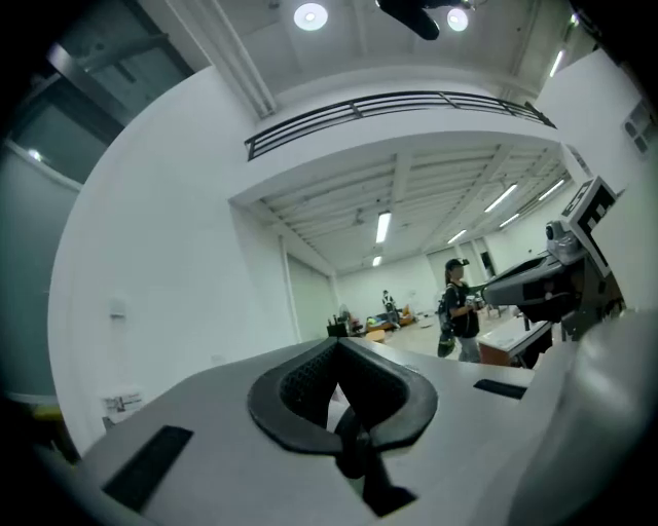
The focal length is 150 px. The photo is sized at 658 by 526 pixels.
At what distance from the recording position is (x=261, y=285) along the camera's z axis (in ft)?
5.645

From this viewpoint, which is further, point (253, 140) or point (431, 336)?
point (431, 336)

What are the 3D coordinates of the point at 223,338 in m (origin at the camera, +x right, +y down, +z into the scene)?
(-0.845, 0.592, 0.990)

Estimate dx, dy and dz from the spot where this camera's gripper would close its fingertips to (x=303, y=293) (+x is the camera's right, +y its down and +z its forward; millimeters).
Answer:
(-636, 620, 3194)

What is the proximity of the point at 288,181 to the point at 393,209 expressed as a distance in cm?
188.4

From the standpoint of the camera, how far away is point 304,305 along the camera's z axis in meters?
3.133

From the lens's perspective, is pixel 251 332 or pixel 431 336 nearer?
pixel 251 332

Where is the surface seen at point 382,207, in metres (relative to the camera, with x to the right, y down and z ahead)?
(0.939, -1.040, 2.743)

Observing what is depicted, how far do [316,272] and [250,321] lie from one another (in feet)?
11.031

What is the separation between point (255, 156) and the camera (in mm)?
1770

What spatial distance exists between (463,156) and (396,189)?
1.228 m

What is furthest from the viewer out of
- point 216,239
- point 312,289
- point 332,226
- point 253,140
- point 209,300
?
point 312,289

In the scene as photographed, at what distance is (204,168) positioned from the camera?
1.117 metres

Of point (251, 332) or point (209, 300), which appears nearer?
point (209, 300)

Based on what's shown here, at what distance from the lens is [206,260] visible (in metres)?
1.042

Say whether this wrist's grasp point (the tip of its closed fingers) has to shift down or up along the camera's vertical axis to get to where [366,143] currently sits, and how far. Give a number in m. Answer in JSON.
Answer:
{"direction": "up", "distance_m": 1.148}

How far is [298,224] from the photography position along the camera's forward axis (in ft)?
8.978

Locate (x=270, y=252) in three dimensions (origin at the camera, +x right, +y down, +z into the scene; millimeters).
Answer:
(-892, -148, 2151)

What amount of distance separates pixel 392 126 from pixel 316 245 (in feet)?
9.430

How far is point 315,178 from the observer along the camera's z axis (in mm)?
1829

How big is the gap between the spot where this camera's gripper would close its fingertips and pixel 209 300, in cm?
129.8

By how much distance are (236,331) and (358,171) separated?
2229 millimetres

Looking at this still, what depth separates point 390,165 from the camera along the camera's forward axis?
5.944ft

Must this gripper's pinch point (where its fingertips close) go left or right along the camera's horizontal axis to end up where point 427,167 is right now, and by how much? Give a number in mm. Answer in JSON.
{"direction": "right", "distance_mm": 1400}

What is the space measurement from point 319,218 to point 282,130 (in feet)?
4.991

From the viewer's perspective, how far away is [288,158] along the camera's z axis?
4.459ft

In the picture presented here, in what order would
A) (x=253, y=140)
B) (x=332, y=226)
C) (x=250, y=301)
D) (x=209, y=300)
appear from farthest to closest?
(x=332, y=226)
(x=253, y=140)
(x=250, y=301)
(x=209, y=300)
